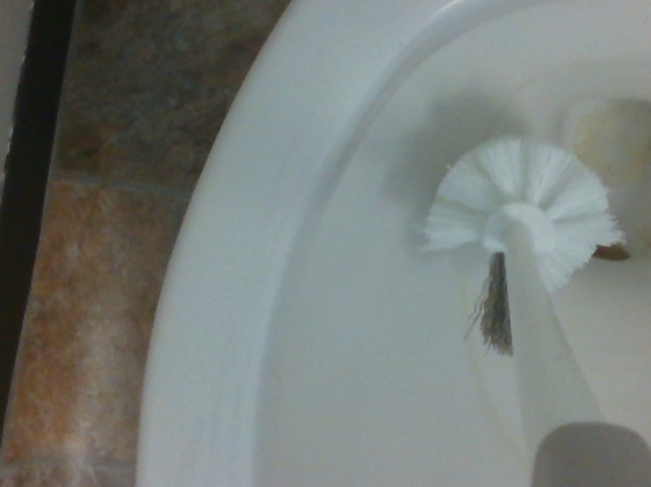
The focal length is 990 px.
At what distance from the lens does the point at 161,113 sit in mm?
777

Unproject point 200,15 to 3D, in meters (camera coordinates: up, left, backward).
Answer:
(0.178, 0.098, -0.769)

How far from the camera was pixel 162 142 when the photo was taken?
0.777 metres

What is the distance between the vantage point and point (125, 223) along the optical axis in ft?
2.561

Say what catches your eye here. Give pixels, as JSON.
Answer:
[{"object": "bristles", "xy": [524, 195]}]

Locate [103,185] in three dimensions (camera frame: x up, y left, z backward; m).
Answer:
(0.046, 0.173, -0.781)

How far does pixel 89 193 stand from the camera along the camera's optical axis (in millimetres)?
777

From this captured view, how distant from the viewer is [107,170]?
0.780 meters

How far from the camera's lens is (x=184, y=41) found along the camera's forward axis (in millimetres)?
772

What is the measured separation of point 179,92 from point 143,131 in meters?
0.042

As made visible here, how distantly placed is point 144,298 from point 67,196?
0.324 feet

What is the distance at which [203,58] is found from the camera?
2.537 feet

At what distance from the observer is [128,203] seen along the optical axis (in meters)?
0.780
